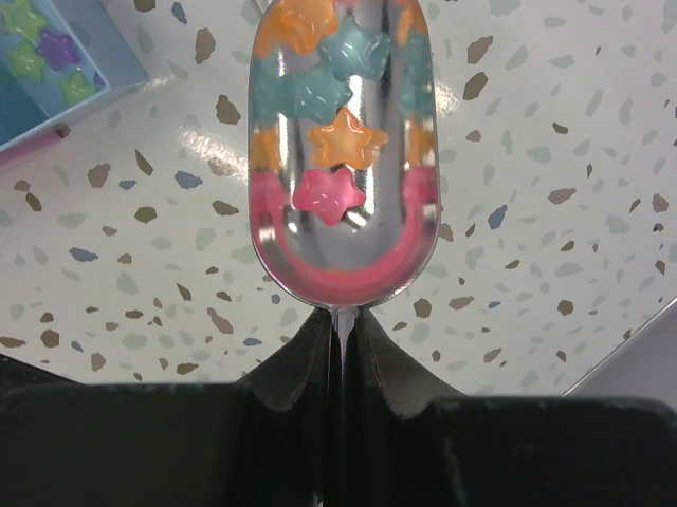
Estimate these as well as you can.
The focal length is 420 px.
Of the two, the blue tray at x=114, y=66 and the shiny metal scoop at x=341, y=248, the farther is the blue tray.
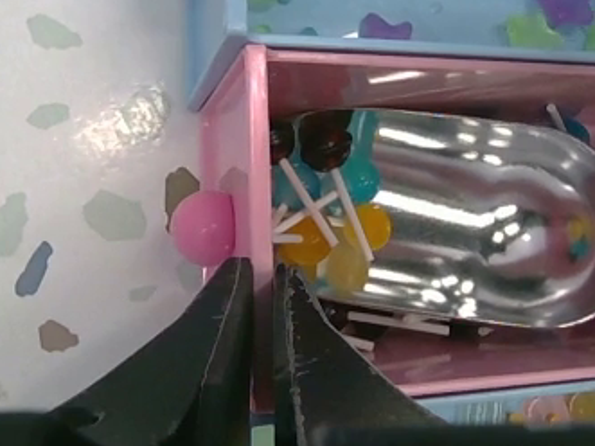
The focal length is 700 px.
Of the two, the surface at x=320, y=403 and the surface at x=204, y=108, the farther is the surface at x=204, y=108.
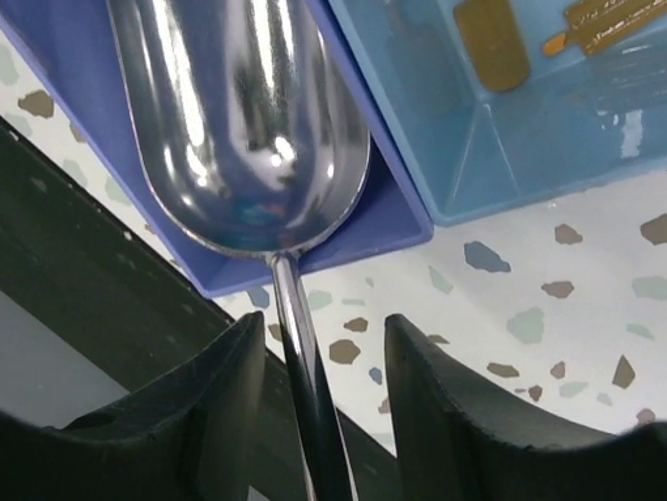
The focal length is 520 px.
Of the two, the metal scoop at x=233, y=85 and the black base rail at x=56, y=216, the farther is the black base rail.
